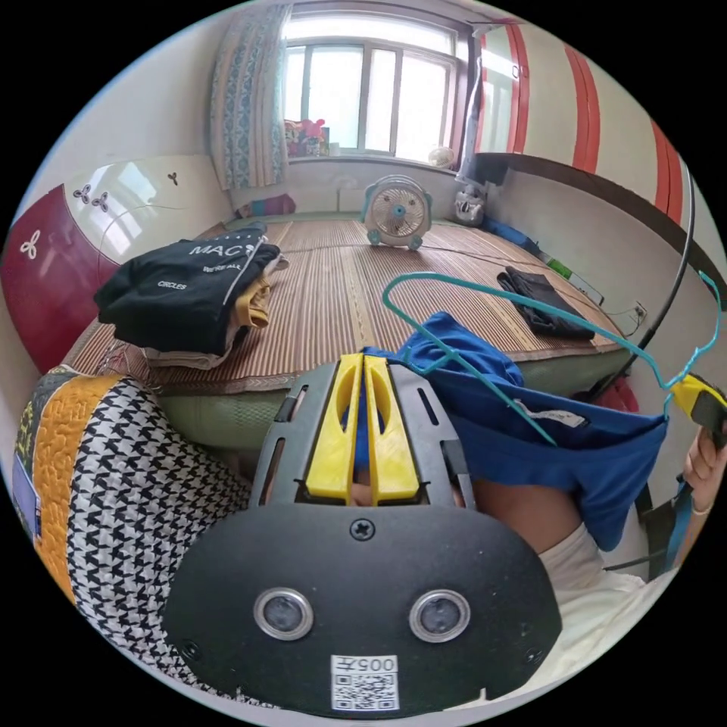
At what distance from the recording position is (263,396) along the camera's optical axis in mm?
379

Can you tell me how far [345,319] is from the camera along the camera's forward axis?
522 mm

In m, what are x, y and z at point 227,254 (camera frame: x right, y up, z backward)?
(-0.309, 0.251, -0.376)

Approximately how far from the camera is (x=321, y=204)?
1.541 m

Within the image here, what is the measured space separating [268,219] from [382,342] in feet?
5.482

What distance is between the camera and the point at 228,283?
324 millimetres

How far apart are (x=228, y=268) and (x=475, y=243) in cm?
143.4

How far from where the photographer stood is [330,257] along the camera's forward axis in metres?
0.787

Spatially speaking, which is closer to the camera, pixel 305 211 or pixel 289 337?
pixel 289 337

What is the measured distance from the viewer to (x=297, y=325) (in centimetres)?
49.6

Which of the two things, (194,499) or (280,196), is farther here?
(280,196)

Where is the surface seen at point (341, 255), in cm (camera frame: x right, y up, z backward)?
(-10.4, 45.9, -80.8)

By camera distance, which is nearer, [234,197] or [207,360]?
[207,360]

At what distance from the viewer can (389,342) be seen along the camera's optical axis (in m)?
0.483

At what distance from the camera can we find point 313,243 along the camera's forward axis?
37.14 inches

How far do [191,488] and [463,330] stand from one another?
722 millimetres

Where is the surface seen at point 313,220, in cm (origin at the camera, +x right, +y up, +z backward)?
(-39.0, 108.7, -134.4)

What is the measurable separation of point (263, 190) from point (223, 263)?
5.670 feet

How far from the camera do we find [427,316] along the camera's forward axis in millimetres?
561

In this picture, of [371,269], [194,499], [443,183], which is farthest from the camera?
[443,183]

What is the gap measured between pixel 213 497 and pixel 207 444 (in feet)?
0.434

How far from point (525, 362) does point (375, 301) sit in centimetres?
44.9

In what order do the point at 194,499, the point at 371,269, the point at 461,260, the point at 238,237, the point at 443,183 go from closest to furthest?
the point at 194,499 < the point at 238,237 < the point at 371,269 < the point at 461,260 < the point at 443,183
